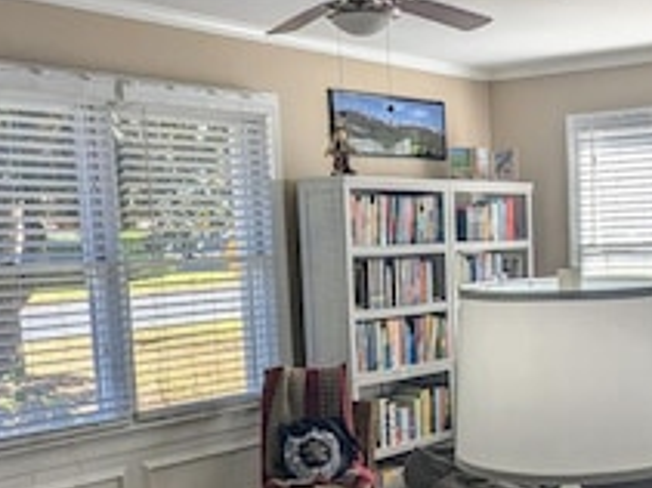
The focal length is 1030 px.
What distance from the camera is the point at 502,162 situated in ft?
19.8

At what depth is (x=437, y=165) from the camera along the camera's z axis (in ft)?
19.1

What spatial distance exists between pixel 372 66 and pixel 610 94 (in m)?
1.34

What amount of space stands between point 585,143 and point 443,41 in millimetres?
1140

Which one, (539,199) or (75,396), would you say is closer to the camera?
(75,396)

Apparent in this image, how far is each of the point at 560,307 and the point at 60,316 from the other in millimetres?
3137

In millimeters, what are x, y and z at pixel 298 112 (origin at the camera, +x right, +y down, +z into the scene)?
(-102, -613, 5132)

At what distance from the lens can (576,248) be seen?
19.2ft

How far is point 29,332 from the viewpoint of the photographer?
4.18m

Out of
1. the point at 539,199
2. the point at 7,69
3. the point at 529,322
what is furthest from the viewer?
the point at 539,199

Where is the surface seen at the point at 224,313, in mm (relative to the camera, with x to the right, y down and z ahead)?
(-431, 320, 4783)

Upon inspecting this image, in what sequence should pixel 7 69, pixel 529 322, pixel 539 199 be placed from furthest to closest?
pixel 539 199
pixel 7 69
pixel 529 322

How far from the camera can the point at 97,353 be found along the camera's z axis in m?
4.37

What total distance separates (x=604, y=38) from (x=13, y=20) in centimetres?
265

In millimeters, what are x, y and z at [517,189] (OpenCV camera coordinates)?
(1083, -308, 5765)

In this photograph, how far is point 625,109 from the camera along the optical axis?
18.4 feet

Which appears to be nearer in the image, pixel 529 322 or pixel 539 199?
pixel 529 322

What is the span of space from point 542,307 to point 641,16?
3.51 m

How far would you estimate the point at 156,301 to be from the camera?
14.9 ft

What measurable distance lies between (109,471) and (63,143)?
1.30 meters

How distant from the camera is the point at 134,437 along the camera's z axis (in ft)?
14.6

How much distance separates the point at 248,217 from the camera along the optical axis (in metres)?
4.90
